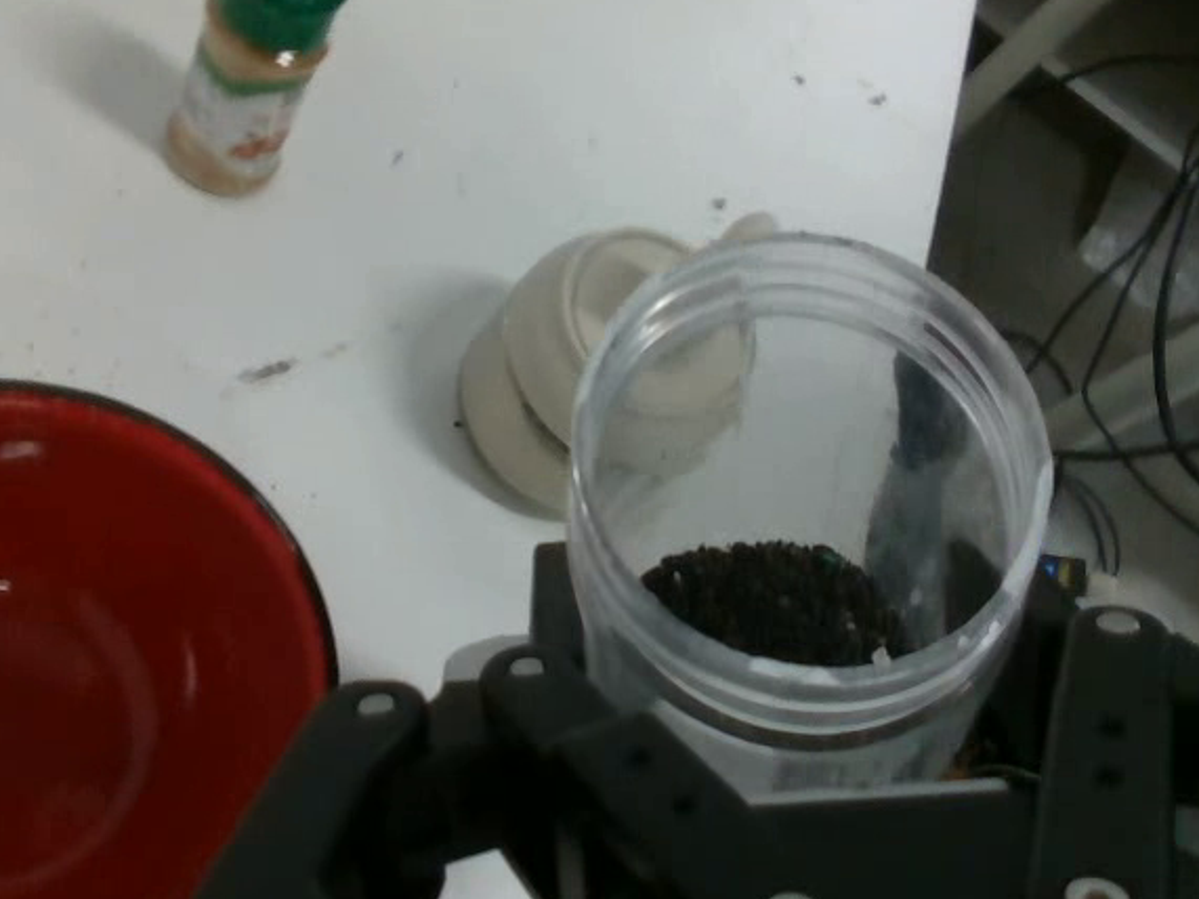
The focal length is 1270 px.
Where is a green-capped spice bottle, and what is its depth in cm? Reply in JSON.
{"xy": [274, 1], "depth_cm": 35.2}
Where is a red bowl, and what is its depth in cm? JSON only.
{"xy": [116, 645], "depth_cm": 35.3}
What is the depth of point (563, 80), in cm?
53.0
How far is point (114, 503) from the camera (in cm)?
33.7
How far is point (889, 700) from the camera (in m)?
0.150
